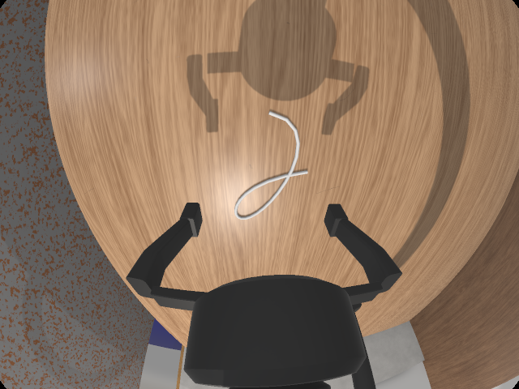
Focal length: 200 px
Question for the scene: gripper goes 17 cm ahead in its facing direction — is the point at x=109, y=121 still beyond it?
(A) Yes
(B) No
(B)
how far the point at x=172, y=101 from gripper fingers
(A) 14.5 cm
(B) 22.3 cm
(A)
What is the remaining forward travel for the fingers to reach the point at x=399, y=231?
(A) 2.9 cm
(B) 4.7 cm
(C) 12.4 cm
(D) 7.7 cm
(D)
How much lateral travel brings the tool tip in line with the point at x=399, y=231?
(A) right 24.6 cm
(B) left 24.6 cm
(A)
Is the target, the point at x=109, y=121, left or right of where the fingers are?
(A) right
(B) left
(B)
